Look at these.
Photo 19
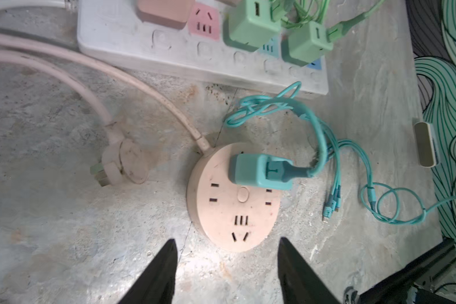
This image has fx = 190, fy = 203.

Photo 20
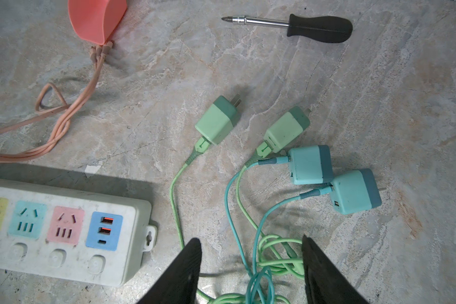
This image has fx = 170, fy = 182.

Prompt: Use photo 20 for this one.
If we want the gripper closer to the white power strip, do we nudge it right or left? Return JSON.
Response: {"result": "left"}

